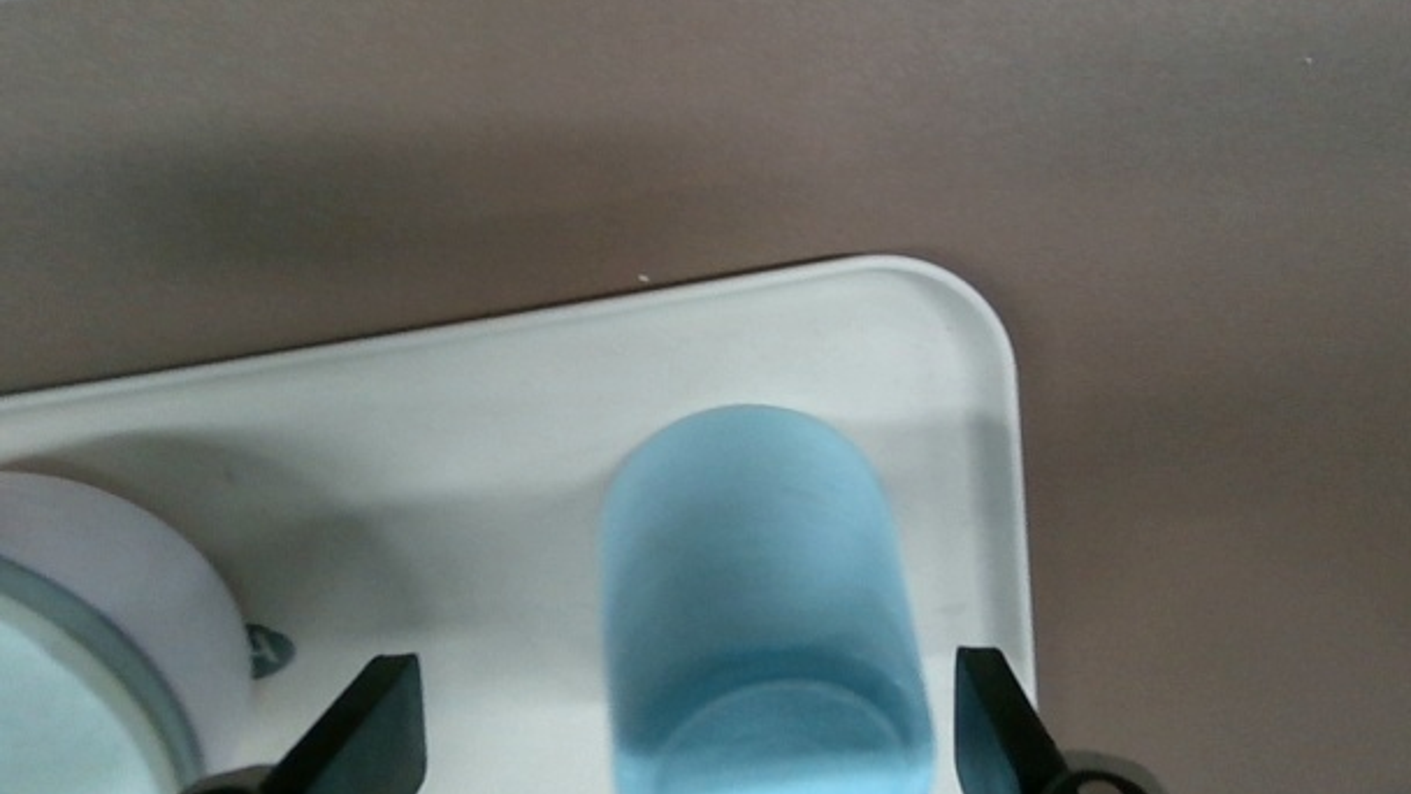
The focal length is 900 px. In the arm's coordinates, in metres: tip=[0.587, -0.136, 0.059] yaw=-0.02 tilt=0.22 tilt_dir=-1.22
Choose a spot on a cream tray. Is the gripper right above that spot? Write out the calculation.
Cream tray: pixel (462, 435)
Spot straight below the gripper: (693, 668)
Offset right in the picture ~ -0.054 m
Offset up in the picture ~ 0.021 m
Picture right, in the arm's axes = (cos(yaw), sin(yaw)) = (cos(-0.02), sin(-0.02)) = (1.000, -0.020)
Picture up, in the arm's axes = (-sin(yaw), cos(yaw)) = (0.020, 1.000)
Move = offset right * picture right + offset up * picture up = -0.054 * (1.000, -0.020) + 0.021 * (0.020, 1.000) = (-0.054, 0.022) m
Target = tip + move = (0.587, -0.136) + (-0.054, 0.022) = (0.533, -0.114) m
Distance to move = sqrt((-0.054)**2 + 0.022**2) = 0.058 m
Lined up (within 0.02 m)? 0.058 >= 0.02, so no
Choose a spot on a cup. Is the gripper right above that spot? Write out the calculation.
Cup: pixel (762, 653)
Spot straight below the gripper: (693, 668)
Offset right in the picture ~ 0.011 m
Offset up in the picture ~ 0.014 m
Picture right, in the arm's axes = (cos(yaw), sin(yaw)) = (cos(-0.02), sin(-0.02)) = (1.000, -0.020)
Picture up, in the arm's axes = (-sin(yaw), cos(yaw)) = (0.020, 1.000)
Move = offset right * picture right + offset up * picture up = 0.011 * (1.000, -0.020) + 0.014 * (0.020, 1.000) = (0.011, 0.014) m
Target = tip + move = (0.587, -0.136) + (0.011, 0.014) = (0.598, -0.122) m
Distance to move = sqrt(0.011**2 + 0.014**2) = 0.018 m
Lined up (within 0.02 m)? 0.018 < 0.02, so yes
